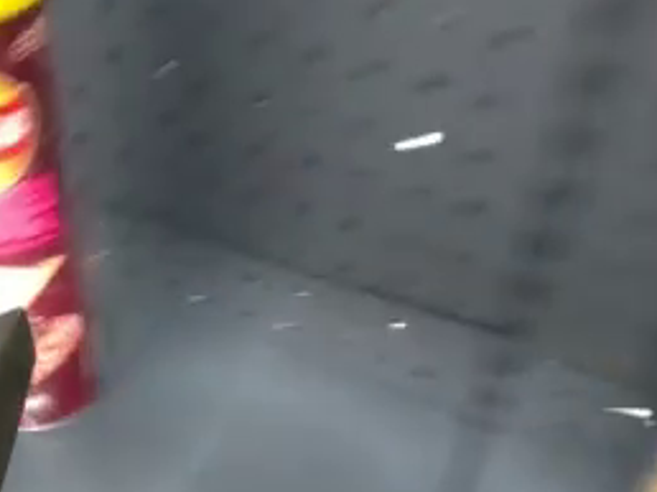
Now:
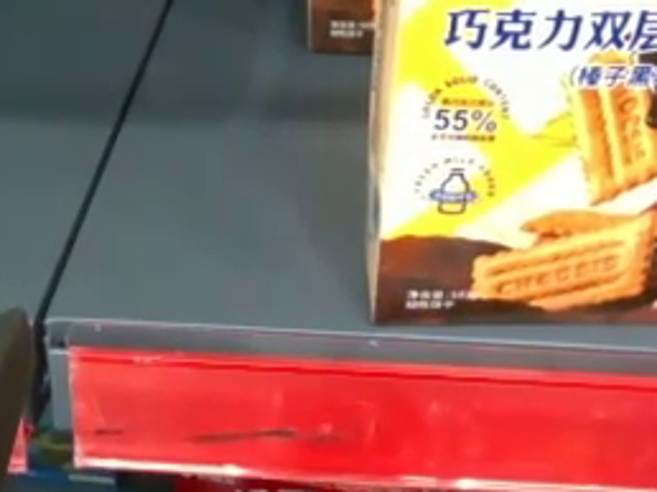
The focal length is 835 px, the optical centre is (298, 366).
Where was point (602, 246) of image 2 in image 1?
out of view
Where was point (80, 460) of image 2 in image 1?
out of view
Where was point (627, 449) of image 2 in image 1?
out of view
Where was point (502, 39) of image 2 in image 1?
out of view
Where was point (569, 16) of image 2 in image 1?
out of view
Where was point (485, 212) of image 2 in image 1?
out of view
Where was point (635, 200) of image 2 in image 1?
out of view
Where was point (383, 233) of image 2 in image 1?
out of view
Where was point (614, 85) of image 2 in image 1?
out of view
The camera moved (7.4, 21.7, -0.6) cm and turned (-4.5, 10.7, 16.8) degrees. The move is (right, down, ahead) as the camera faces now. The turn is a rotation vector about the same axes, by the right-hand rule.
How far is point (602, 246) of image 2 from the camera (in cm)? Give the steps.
In image 1: out of view, so can't triangulate
Estimated depth ≈ 23.4 cm
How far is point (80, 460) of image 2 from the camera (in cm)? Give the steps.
In image 1: out of view, so can't triangulate
Estimated depth ≈ 26.4 cm
